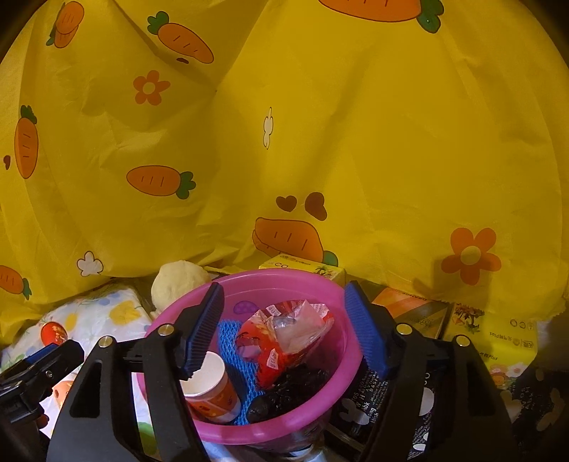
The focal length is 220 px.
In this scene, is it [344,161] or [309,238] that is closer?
[344,161]

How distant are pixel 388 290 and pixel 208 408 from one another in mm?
294

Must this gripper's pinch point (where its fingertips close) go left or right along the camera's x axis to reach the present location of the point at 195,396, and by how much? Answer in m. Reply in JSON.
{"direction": "left", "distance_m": 0.087}

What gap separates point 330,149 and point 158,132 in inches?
15.21

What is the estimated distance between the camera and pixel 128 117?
1.160 ft

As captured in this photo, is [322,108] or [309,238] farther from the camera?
[309,238]

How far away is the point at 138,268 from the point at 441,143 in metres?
0.600

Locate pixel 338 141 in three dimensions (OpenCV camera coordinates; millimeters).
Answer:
(76, -123, 274)

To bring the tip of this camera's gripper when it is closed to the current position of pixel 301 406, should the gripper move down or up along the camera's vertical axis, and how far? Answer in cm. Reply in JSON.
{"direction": "down", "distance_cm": 8.3}

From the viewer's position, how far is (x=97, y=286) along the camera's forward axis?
0.409 metres

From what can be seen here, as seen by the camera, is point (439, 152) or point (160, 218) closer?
point (439, 152)

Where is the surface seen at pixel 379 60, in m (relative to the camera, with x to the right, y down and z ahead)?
(0.112, -0.198, 0.176)

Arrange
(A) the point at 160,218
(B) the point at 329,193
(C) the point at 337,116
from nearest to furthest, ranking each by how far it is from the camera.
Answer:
(C) the point at 337,116 < (B) the point at 329,193 < (A) the point at 160,218

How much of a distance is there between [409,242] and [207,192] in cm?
45.2

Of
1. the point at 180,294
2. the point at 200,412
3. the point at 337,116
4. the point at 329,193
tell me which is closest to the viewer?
the point at 200,412

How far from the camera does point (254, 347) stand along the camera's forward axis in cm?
20.5

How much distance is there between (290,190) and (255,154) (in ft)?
0.362

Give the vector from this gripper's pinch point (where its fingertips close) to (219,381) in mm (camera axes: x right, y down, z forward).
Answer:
(-65, 114, 49)

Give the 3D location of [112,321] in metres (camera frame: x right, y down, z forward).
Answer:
(-0.336, 0.174, 0.309)

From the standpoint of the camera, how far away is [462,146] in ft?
0.517

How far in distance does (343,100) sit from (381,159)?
0.297ft

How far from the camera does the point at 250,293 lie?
31.3cm

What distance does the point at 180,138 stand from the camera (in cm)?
43.3

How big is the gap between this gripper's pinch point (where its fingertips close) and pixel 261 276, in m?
0.182

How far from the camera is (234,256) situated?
0.582 meters

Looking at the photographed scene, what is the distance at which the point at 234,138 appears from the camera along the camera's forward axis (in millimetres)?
430

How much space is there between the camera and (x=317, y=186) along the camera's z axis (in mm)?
338
